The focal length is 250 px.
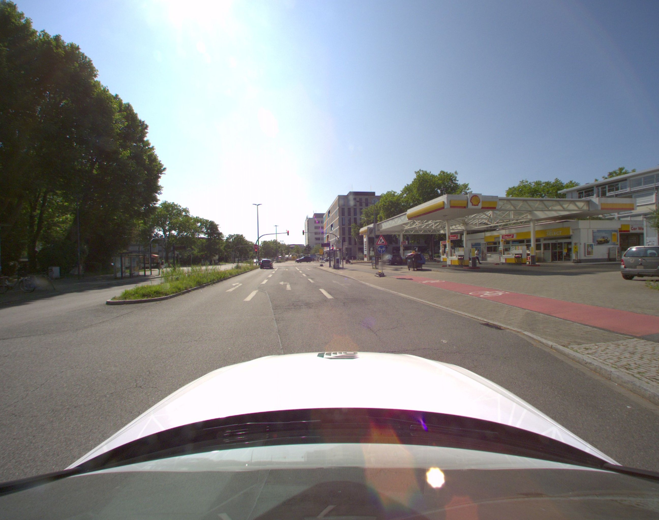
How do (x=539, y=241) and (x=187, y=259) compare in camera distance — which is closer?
(x=539, y=241)

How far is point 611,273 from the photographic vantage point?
14.9m

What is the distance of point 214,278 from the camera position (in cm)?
1615

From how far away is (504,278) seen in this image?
12969mm

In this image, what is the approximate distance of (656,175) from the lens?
3357 centimetres

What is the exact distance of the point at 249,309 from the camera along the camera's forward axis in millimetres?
7394

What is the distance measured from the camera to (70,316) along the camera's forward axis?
22.1ft

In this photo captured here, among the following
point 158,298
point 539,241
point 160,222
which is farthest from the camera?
point 160,222

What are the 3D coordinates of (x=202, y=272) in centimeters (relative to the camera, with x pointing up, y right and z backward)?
(-87, -828, -1547)

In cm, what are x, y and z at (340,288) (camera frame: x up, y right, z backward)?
(-150, 31, -1245)

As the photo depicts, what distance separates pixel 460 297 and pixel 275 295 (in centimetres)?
706

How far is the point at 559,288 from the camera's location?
368 inches

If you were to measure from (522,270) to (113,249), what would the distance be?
45.3 metres

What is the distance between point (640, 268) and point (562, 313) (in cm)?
1012

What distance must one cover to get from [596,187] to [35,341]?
61251mm

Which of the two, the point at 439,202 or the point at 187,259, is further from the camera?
the point at 187,259

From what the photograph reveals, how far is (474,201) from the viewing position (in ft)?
63.5

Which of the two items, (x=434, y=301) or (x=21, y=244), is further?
(x=21, y=244)

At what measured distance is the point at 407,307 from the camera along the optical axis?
7575 mm

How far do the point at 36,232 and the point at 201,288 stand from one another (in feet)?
109

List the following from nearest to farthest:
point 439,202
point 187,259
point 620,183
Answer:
1. point 439,202
2. point 620,183
3. point 187,259

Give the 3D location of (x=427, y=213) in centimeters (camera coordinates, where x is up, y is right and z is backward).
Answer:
(399, 828, -2188)

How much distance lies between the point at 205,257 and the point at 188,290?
76446 millimetres
